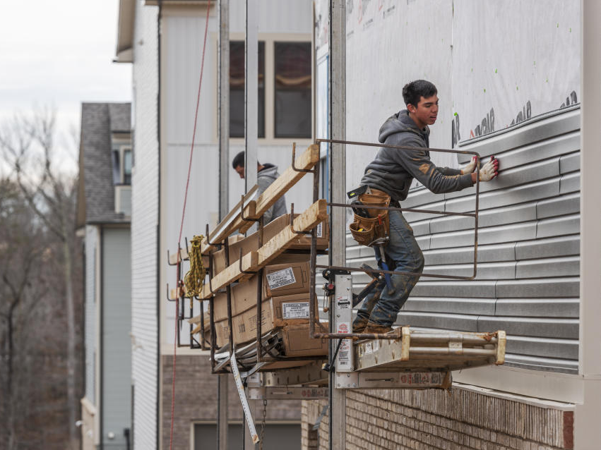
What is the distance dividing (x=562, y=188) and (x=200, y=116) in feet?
88.0

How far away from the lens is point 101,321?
66.1 metres

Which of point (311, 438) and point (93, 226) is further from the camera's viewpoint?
point (93, 226)

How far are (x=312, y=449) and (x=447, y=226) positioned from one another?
40.7ft

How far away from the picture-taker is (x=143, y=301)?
159 feet

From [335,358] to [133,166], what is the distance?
41.9m

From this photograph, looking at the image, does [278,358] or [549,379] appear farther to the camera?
[278,358]

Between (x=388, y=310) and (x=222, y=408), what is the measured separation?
8981 mm

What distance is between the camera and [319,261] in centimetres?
2404

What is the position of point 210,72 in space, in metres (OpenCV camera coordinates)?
(-1.73, -2.92, 39.82)

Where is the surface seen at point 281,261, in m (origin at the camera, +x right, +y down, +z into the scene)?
(-0.15, 0.29, 16.85)

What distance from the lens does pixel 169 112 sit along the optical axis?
40446 mm

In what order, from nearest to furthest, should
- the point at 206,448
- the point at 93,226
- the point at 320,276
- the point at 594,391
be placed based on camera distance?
the point at 594,391, the point at 320,276, the point at 206,448, the point at 93,226

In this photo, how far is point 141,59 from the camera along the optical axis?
2009 inches

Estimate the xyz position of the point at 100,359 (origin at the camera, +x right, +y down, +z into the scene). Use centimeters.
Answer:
(-625, 421, 6521)

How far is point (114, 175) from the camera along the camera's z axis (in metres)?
64.6

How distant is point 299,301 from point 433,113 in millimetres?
2318

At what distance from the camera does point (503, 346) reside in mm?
13086

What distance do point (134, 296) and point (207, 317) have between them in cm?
3139

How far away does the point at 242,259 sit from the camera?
1578cm

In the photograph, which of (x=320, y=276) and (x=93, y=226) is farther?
(x=93, y=226)

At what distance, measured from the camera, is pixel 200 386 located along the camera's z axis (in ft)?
132

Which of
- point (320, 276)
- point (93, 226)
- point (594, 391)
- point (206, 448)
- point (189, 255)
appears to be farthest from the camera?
point (93, 226)
